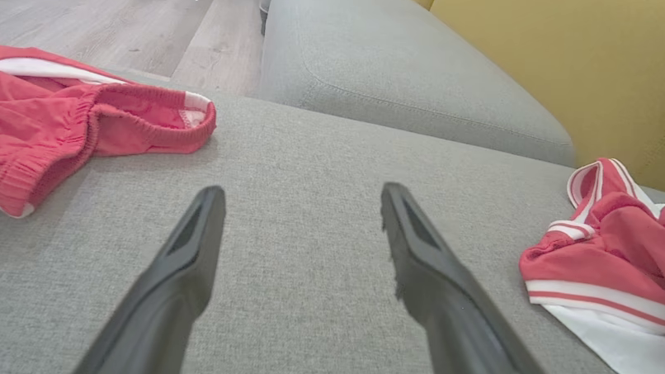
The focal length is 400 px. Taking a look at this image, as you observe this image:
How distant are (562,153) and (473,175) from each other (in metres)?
0.455

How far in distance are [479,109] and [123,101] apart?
1.979 ft

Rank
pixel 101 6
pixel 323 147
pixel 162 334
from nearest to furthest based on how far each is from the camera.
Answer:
pixel 162 334, pixel 323 147, pixel 101 6

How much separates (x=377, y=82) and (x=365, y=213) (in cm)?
41.8

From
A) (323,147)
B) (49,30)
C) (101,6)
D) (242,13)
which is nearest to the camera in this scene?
(323,147)

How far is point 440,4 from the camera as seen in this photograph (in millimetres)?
1531

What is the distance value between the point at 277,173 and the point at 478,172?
22.3cm

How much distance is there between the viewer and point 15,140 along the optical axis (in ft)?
0.678

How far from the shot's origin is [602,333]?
0.868 ft

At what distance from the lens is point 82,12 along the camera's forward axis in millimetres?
1372

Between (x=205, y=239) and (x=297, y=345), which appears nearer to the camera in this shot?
(x=205, y=239)

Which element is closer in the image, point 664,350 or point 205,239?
point 205,239

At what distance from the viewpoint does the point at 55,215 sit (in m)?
0.214

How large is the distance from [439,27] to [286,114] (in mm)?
877

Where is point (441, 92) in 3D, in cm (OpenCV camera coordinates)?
(18.8, -16.4, 70.6)

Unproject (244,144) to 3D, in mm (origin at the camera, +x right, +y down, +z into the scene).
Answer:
(-73, -35, 330)

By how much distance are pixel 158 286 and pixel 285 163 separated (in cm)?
25.4

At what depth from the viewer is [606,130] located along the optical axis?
0.779m

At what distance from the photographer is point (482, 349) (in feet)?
0.220

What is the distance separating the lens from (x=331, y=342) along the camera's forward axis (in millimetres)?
210

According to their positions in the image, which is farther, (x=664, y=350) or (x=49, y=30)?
(x=49, y=30)

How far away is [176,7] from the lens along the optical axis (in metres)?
1.724

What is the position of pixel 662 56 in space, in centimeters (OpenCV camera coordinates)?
(56.7, -22.4, 70.4)
